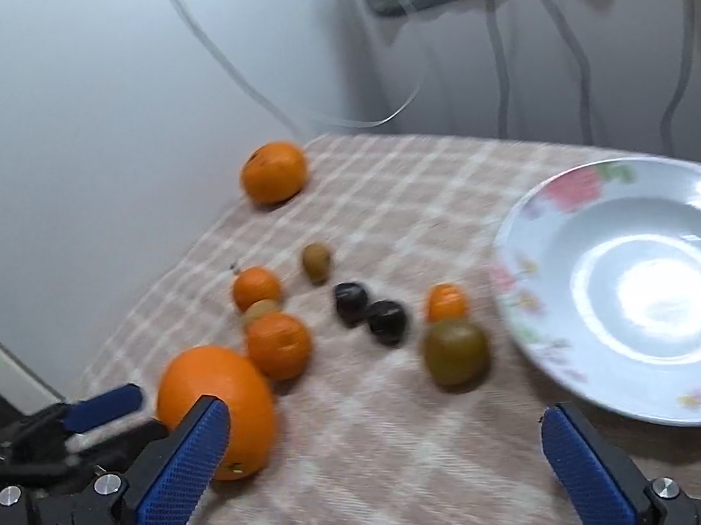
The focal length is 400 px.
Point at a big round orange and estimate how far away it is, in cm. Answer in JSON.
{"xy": [274, 175], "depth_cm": 36.4}
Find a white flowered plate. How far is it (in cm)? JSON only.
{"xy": [649, 284], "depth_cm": 17.6}
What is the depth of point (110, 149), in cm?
30.6
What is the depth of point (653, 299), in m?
0.170
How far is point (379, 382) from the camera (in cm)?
20.2
